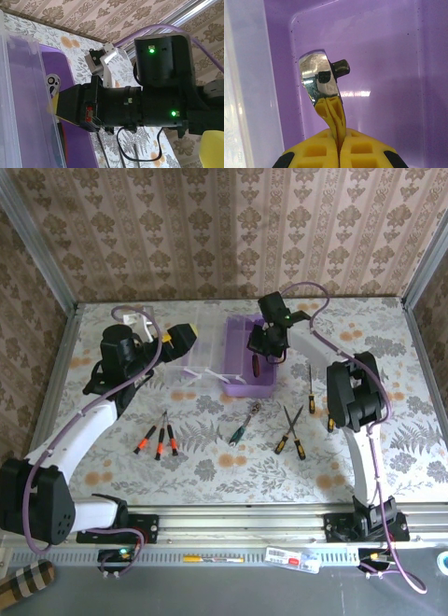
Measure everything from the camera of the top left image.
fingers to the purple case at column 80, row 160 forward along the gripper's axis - 19.1cm.
